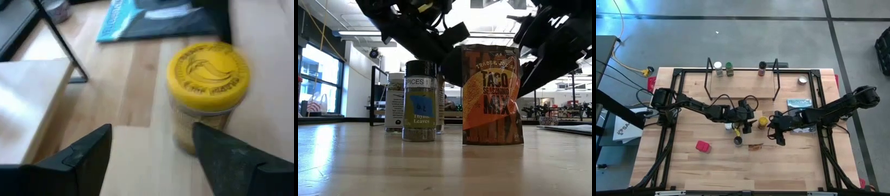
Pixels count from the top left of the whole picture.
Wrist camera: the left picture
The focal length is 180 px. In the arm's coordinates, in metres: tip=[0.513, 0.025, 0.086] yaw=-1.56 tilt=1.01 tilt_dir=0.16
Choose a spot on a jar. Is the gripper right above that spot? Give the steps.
Jar: pixel (208, 81)
Where the gripper would land: (167, 171)
Error right in the image ≈ 0.037 m
Error up in the image ≈ 0.018 m
Image right, in the arm's axes = (cos(yaw), sin(yaw)) = (cos(-1.56), sin(-1.56)) = (0.011, -1.000)
Image up, in the arm's axes = (-sin(yaw), cos(yaw)) = (1.000, 0.011)
Move = error right × image right + error up × image up = 0.037 × (0.011, -1.000) + 0.018 × (1.000, 0.011) = (0.018, -0.037) m
Goal = tip + move = (0.513, 0.025) + (0.018, -0.037) = (0.531, -0.012) m
Distance to move = √(0.018² + (-0.037)²) = 0.041 m
Lined up (within 0.02 m)? 0.041 ≥ 0.02, so no
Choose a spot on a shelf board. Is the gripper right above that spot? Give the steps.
Shelf board: pixel (10, 109)
Where the gripper would land: (167, 171)
Error right in the image ≈ -0.184 m
Error up in the image ≈ 0.072 m
Image right, in the arm's axes = (cos(yaw), sin(yaw)) = (cos(-1.56), sin(-1.56)) = (0.011, -1.000)
Image up, in the arm's axes = (-sin(yaw), cos(yaw)) = (1.000, 0.011)
Move = error right × image right + error up × image up = -0.184 × (0.011, -1.000) + 0.072 × (1.000, 0.011) = (0.070, 0.185) m
Goal = tip + move = (0.513, 0.025) + (0.070, 0.185) = (0.583, 0.210) m
Distance to move = √(0.070² + 0.185²) = 0.198 m
Lined up (within 0.02 m)? 0.198 ≥ 0.02, so no
